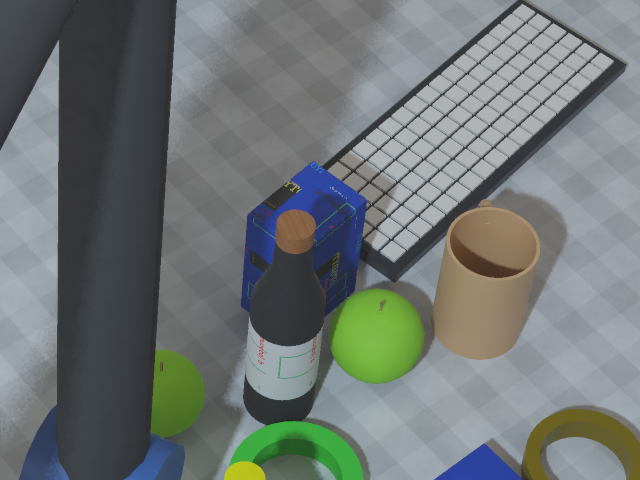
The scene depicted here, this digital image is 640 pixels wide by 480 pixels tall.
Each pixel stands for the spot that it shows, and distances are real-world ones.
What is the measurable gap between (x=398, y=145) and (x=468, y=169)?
2.69 inches

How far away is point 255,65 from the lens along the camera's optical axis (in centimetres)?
202.2

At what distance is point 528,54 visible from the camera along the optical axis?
2.034m

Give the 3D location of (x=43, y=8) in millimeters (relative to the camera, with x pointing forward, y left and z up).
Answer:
(1007, 132, 111)

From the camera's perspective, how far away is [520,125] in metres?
1.979

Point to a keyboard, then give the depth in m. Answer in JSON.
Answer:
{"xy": [467, 131], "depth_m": 1.965}

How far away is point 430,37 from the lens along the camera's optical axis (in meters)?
2.063

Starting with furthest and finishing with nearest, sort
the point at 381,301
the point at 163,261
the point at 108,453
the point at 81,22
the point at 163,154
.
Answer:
the point at 163,261 > the point at 381,301 > the point at 108,453 > the point at 163,154 > the point at 81,22

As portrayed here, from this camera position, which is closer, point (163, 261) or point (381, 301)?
point (381, 301)

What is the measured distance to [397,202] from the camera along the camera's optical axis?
1.908 metres

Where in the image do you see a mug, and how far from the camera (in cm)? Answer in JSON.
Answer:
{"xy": [479, 301], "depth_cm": 175.9}

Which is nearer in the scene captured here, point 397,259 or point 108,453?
point 108,453

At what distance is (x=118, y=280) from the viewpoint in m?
1.323

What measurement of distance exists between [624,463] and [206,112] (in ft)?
1.713

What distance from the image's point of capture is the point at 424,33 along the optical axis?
81.33 inches

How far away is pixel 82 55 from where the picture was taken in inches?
46.73

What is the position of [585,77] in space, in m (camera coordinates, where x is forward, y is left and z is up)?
(2.024, -0.255, 0.156)

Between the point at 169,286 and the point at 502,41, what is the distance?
1.427ft

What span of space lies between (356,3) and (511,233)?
0.389 metres
